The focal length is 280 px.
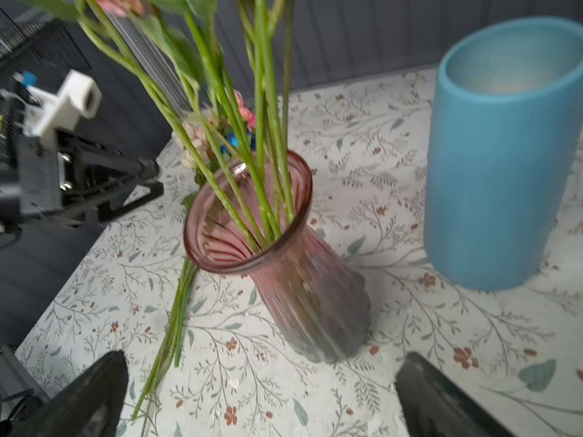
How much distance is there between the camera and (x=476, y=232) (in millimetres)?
243

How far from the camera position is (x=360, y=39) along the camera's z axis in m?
0.56

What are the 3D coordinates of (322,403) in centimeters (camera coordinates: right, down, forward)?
(3.0, 17.9, 30.5)

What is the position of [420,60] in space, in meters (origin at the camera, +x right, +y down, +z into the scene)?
(0.246, -0.285, 0.562)

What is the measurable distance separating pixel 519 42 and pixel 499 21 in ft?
1.28

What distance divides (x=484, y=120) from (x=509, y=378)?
0.22 m

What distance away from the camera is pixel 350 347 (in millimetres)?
295

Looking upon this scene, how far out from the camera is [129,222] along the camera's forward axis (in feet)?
2.13

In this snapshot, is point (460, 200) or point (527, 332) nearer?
point (460, 200)

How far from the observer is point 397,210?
0.40 metres

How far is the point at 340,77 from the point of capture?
63.9 cm

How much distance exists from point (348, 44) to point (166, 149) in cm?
55.0

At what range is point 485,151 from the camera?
0.612 feet

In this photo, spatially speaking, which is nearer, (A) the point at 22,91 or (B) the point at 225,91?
(B) the point at 225,91

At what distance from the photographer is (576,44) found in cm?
16.8

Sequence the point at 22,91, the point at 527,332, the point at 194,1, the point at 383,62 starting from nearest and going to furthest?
1. the point at 194,1
2. the point at 22,91
3. the point at 527,332
4. the point at 383,62

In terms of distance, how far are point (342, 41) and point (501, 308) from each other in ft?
1.67

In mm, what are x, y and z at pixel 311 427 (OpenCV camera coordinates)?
(18, 197, 297)

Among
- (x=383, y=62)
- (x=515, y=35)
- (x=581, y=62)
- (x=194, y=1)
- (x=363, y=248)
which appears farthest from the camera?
(x=383, y=62)

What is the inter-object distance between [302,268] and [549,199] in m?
0.18

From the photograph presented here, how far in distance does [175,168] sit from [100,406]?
2.308ft

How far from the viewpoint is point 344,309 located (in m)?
0.27

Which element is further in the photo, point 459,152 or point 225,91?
point 459,152
